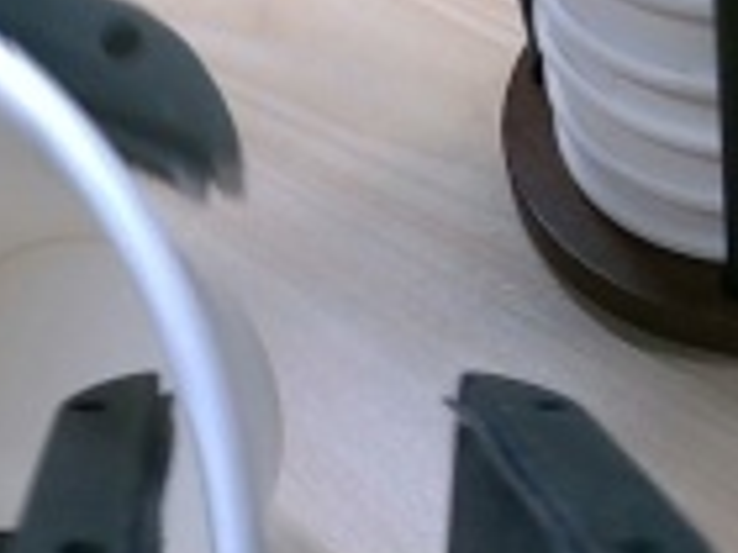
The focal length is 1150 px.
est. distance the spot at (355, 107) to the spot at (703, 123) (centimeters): 10.1
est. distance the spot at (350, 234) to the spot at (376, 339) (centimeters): 2.8
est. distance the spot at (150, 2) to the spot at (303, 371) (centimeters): 13.2
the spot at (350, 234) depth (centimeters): 24.4
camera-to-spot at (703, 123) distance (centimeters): 18.1
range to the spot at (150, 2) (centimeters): 30.9
